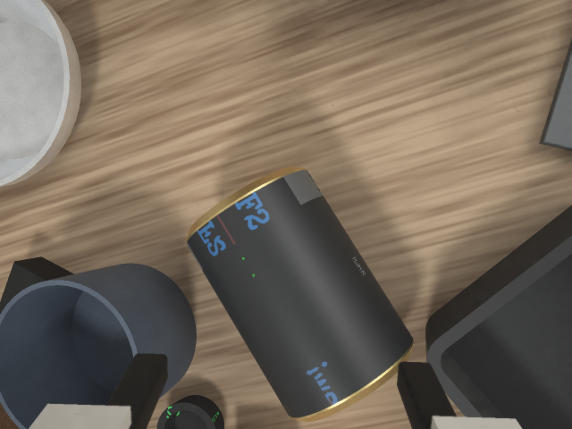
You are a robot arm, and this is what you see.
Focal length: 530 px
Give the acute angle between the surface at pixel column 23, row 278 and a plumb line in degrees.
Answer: Roughly 90 deg.
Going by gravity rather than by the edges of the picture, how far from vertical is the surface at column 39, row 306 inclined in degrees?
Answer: Roughly 0 deg.
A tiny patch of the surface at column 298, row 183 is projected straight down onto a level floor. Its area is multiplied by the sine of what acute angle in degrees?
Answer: Roughly 26 deg.
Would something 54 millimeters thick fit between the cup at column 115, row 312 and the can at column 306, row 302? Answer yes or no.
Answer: No.
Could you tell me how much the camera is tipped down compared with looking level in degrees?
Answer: Roughly 76 deg.
